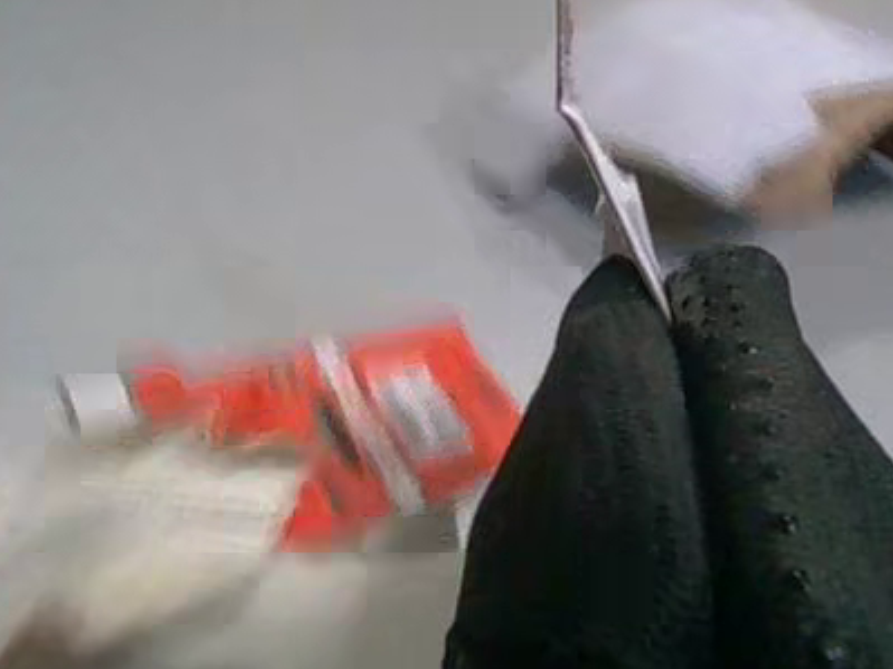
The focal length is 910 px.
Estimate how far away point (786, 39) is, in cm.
38.9
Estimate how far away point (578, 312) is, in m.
0.084
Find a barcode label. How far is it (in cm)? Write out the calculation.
Pixel: (430, 426)
Edges: (397, 430), (450, 401)
Span in pixels = sqrt((450 - 397)**2 + (430 - 401)**2) = 60 px
True span ~ 1.8 cm
Depth = focal length * true span / span in pixels = 910 * 1.8 / 60 = 27.3 cm
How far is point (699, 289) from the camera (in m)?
0.090
